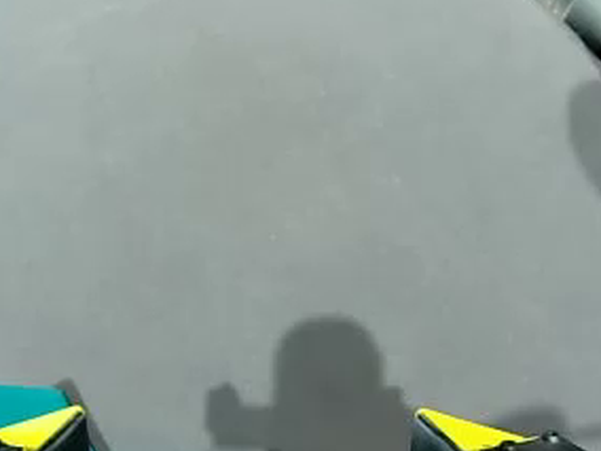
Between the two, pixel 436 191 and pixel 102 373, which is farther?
pixel 436 191

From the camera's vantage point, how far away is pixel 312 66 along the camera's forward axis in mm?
376

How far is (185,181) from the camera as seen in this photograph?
1.098 feet

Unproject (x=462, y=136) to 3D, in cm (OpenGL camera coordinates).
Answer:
(13.7, 7.6, -35.6)

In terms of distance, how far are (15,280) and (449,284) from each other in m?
0.334

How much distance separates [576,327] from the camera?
302 mm

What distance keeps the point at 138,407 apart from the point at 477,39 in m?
0.443

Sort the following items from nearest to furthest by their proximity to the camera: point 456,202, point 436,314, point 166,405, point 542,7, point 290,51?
point 166,405 → point 436,314 → point 456,202 → point 290,51 → point 542,7

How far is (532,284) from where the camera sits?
0.313m

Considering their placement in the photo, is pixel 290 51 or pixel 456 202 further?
pixel 290 51

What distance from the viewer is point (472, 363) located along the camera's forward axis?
29.2cm

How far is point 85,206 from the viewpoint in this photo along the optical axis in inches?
12.82

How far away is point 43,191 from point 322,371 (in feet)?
0.872

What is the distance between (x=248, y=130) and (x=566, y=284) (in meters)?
0.285

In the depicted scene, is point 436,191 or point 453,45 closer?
point 436,191

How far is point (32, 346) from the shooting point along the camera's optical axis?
28.5 centimetres

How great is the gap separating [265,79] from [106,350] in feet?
0.830

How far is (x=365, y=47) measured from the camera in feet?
1.268

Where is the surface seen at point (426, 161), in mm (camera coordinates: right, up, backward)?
(100, 51, -346)

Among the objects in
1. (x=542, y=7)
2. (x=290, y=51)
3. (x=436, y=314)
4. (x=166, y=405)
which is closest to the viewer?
(x=166, y=405)

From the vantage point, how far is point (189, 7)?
15.85 inches

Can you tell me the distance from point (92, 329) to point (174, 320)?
64 millimetres

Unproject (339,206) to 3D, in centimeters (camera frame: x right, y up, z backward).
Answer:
(2.9, 1.4, -33.1)
